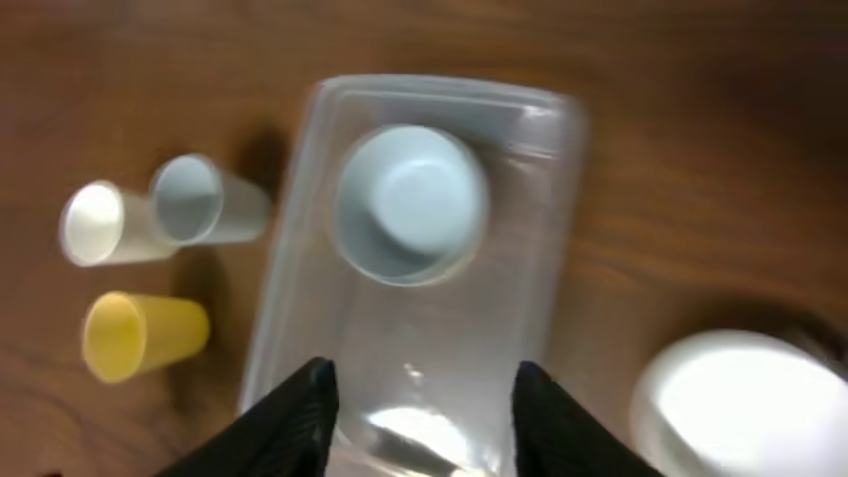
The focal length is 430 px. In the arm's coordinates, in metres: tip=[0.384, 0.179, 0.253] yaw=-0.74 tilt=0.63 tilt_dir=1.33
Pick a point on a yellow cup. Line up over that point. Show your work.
Yellow cup: at (146, 331)
Spot straight below the gripper: (530, 316)
Offset right in the picture ≈ -0.310 m
Offset up in the picture ≈ -0.018 m
Picture right, in the arm's axes = (cos(yaw), sin(yaw)) = (cos(-0.74), sin(-0.74)) = (0.738, -0.674)
Picture up, in the arm's axes = (-sin(yaw), cos(yaw)) = (0.674, 0.738)
Move = offset right × picture right + offset up × picture up = -0.310 × (0.738, -0.674) + (-0.018) × (0.674, 0.738) = (-0.241, 0.196) m
New position = tip + move = (0.384, 0.179) + (-0.241, 0.196) = (0.143, 0.375) m
Length of the move = √((-0.241)² + 0.196²) = 0.311 m
Lined up before the move (within 0.02 m)? 0.311 ≥ 0.02, so no
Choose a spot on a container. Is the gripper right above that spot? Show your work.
Container: at (428, 345)
Spot straight below the gripper: (530, 316)
Offset right in the picture ≈ -0.085 m
Offset up in the picture ≈ -0.027 m
Picture right, in the arm's axes = (cos(yaw), sin(yaw)) = (cos(-0.74), sin(-0.74)) = (0.738, -0.674)
Picture up, in the arm's axes = (-sin(yaw), cos(yaw)) = (0.674, 0.738)
Move = offset right × picture right + offset up × picture up = -0.085 × (0.738, -0.674) + (-0.027) × (0.674, 0.738) = (-0.081, 0.037) m
New position = tip + move = (0.384, 0.179) + (-0.081, 0.037) = (0.303, 0.216) m
Length of the move = √((-0.081)² + 0.037²) = 0.089 m
Lined up (within 0.02 m)? 0.089 ≥ 0.02, so no
